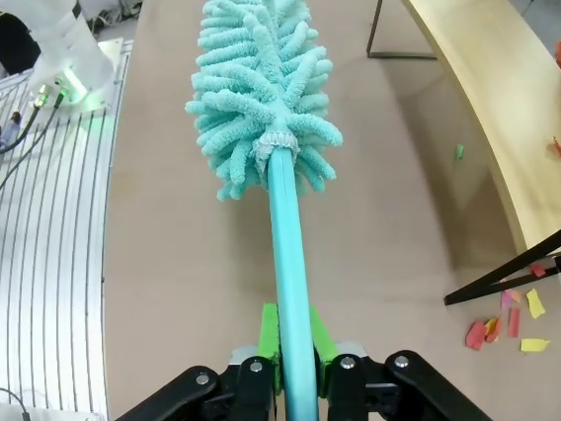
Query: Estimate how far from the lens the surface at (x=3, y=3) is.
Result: 39.4 centimeters.
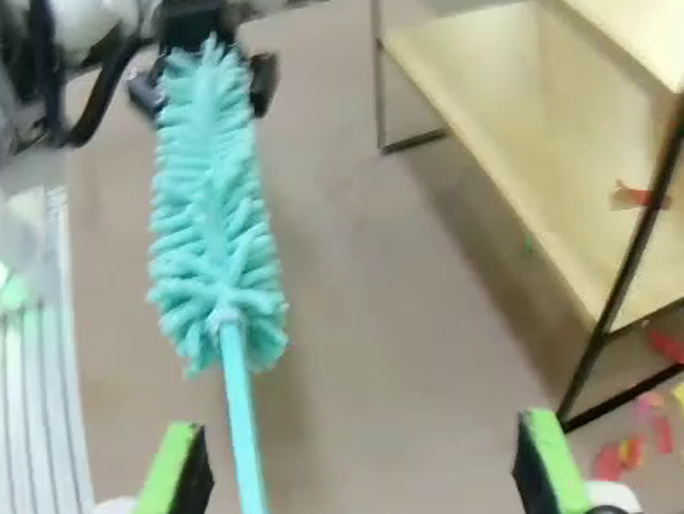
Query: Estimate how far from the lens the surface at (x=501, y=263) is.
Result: 61.2 centimeters.
